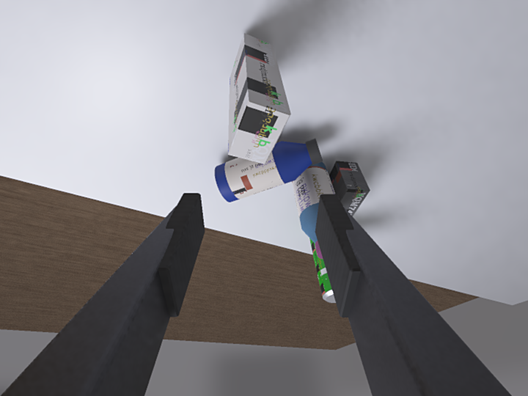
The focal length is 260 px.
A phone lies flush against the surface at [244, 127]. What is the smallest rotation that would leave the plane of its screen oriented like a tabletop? 1°
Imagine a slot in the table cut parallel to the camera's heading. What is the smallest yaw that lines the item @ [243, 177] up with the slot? 71°
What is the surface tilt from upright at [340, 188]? 0°
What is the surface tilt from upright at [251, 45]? 0°
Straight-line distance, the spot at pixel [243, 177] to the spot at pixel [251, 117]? 15 cm
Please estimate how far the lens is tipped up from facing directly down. 48°
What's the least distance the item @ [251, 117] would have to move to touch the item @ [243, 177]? 7 cm
